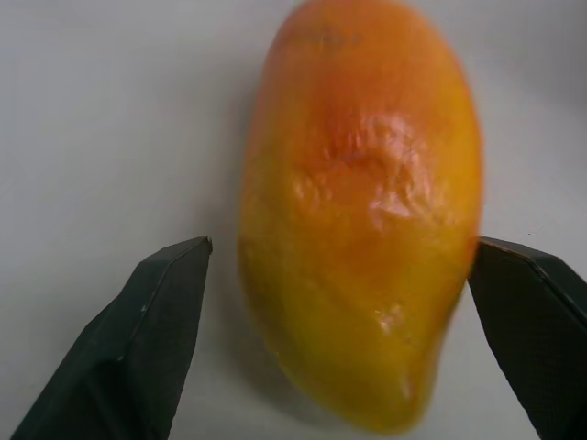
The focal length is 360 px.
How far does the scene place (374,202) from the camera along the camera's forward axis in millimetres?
69

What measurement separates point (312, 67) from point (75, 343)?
0.231 ft

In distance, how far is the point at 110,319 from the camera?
0.204 feet

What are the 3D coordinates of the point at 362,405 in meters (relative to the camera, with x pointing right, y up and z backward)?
(0.014, -0.037, -0.072)

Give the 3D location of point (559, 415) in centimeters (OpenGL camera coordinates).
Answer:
(4.9, -3.5, -6.5)

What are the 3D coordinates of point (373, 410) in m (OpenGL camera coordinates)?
(0.016, -0.038, -0.072)

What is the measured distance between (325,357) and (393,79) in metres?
0.058

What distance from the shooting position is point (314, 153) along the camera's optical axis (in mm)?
73

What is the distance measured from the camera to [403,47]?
0.078 m

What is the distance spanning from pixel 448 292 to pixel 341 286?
24mm

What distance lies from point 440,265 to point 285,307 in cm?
3.2

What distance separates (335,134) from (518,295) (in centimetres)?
5.0

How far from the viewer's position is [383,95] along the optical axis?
73mm

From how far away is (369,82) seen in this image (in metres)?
0.074

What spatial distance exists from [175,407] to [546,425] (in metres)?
0.072

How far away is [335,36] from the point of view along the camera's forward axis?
0.262 feet

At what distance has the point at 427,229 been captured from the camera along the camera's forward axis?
70 mm

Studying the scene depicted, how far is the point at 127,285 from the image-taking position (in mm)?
69
